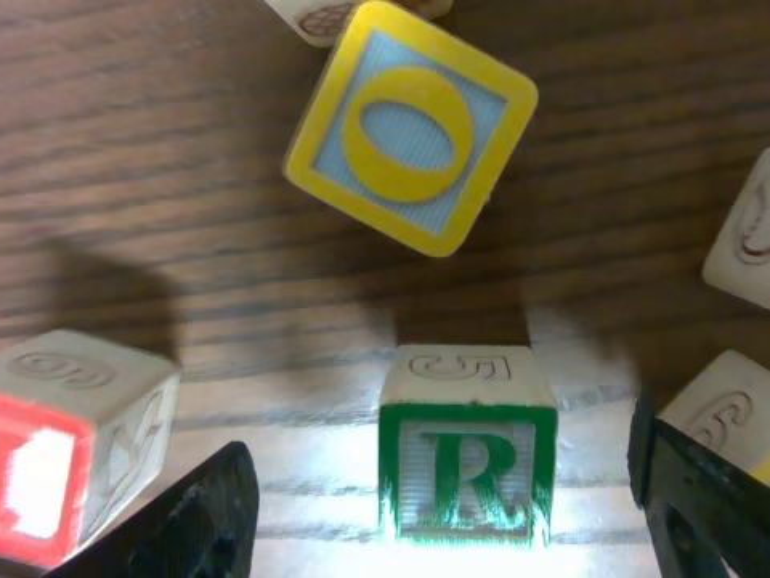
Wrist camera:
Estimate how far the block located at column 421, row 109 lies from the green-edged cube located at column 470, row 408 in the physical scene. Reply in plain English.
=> The distance is about 47mm.
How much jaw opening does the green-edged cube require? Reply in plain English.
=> About 29mm, judging by the image.
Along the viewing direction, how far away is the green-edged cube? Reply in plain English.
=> Its depth is about 85mm.
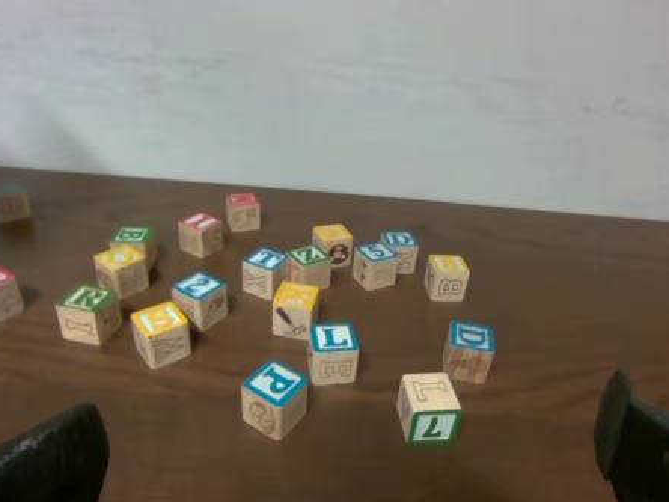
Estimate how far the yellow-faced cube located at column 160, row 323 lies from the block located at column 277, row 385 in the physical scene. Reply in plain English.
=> The distance is about 101mm.
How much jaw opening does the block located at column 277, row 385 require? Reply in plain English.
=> About 41mm, judging by the image.
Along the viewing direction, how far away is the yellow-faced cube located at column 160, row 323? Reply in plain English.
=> Its depth is about 330mm.
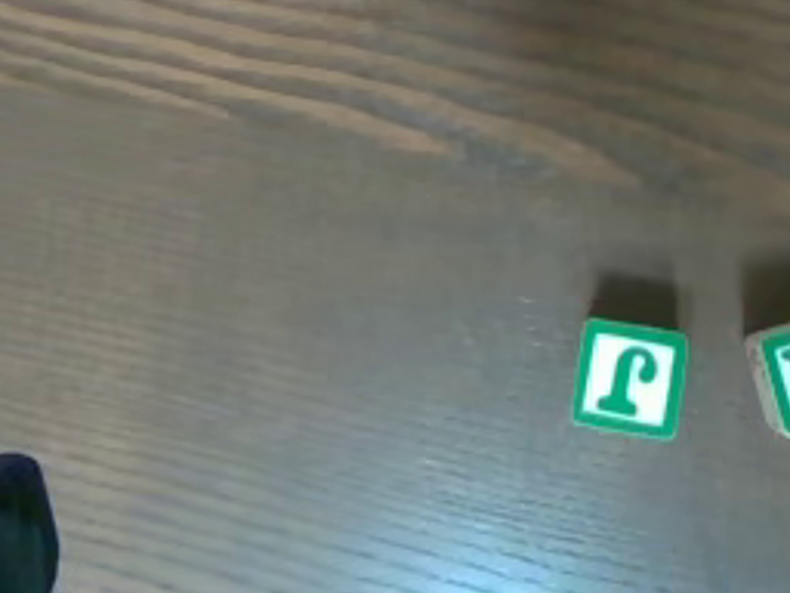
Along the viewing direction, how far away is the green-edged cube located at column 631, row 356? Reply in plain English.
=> Its depth is about 288mm.
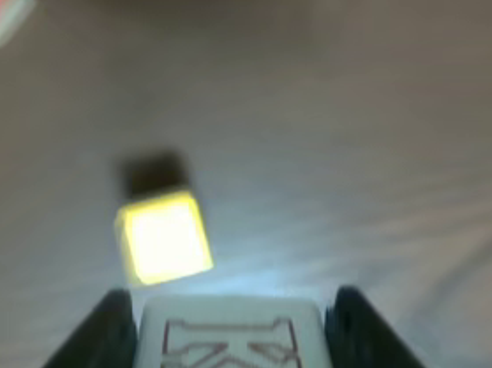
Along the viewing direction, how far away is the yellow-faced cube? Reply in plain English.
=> Its depth is about 231mm.
